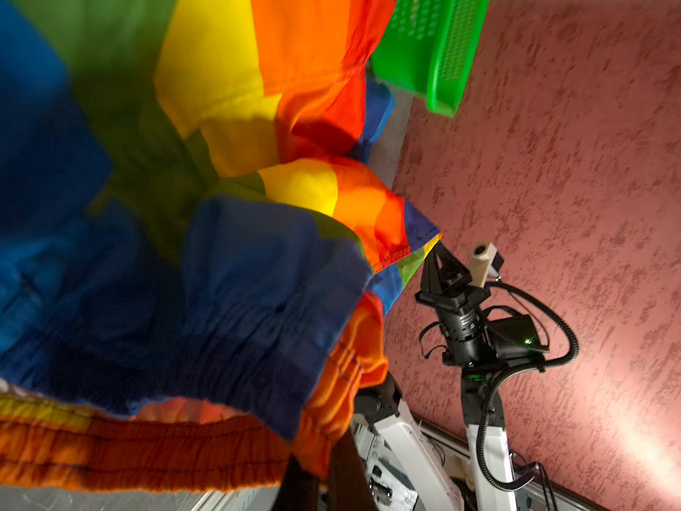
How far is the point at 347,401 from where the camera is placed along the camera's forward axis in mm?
85

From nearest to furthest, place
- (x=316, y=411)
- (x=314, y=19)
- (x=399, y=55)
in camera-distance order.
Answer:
1. (x=316, y=411)
2. (x=314, y=19)
3. (x=399, y=55)

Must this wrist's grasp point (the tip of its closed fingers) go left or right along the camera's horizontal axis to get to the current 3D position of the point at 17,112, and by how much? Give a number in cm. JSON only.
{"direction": "left", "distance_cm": 9.5}

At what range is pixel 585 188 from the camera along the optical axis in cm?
63.8

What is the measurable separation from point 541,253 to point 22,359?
823 millimetres

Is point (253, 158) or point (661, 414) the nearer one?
point (253, 158)

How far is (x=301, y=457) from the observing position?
2.74 inches

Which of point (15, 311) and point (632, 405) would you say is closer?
point (15, 311)

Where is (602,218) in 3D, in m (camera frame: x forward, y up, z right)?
(0.637, 0.073, 0.546)

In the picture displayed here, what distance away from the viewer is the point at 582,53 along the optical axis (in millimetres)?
601

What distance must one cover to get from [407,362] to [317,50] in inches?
32.93

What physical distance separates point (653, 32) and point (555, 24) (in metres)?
0.156

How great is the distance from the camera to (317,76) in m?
0.176

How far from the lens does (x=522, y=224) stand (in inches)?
27.19

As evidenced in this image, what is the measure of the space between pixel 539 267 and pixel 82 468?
0.812 m

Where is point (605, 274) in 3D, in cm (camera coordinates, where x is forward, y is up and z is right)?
(65.2, -3.8, 56.4)

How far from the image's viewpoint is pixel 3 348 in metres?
0.096

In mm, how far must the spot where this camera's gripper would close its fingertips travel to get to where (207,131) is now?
134

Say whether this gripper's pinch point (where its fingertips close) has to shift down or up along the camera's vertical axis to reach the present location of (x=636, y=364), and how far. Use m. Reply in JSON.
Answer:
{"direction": "down", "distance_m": 0.168}

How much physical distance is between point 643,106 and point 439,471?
736 mm

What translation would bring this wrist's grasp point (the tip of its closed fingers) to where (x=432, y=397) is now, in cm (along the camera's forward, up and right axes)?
(75.9, -33.4, 26.9)

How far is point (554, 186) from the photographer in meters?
0.656

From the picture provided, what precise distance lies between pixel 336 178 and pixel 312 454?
16.1 cm

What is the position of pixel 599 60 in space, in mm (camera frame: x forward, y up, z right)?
(594, 359, 506)

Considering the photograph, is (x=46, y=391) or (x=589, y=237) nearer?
(x=46, y=391)

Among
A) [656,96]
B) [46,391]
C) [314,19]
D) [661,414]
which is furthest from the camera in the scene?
[661,414]

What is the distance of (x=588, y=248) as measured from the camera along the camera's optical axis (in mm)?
653
